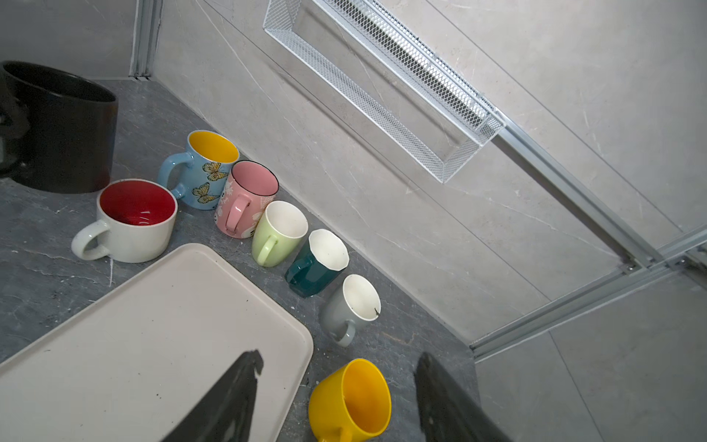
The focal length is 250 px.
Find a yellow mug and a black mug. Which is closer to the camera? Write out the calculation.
Yellow mug: pixel (335, 421), depth ≈ 31.0 cm
Black mug: pixel (57, 154), depth ≈ 23.6 cm
Depths: 23.6 < 31.0
Closer to the camera: black mug
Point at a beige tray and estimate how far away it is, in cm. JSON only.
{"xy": [111, 378], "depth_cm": 27.1}
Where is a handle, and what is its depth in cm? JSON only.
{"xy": [97, 227], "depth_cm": 29.7}
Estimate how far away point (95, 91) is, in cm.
25.7
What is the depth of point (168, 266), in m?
0.378
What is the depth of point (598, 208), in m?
0.493
